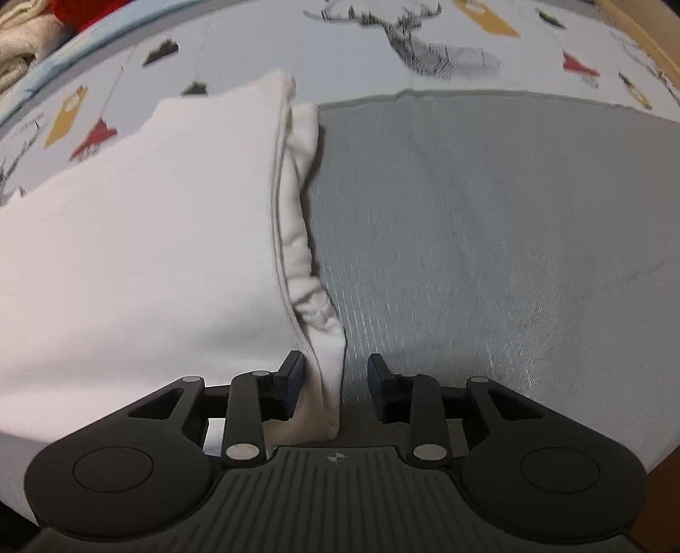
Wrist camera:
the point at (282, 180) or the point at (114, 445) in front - The point at (114, 445).
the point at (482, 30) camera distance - 27.5 cm.
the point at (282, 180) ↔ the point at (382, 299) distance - 9.2 cm.
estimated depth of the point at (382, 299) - 18.5 cm.
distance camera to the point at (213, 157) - 19.2 cm.
